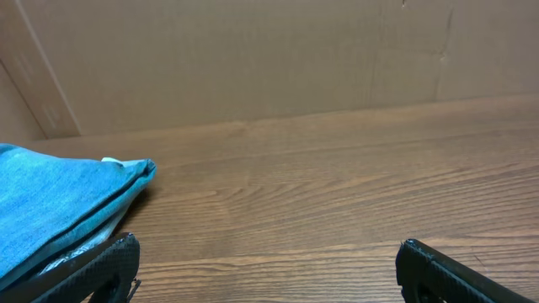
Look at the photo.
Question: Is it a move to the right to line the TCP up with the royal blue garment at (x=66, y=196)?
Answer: No

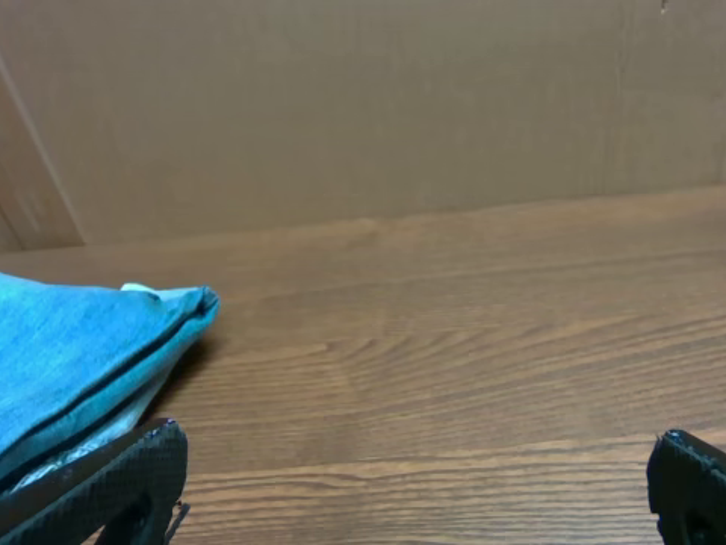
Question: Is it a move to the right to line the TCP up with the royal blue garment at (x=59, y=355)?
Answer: No

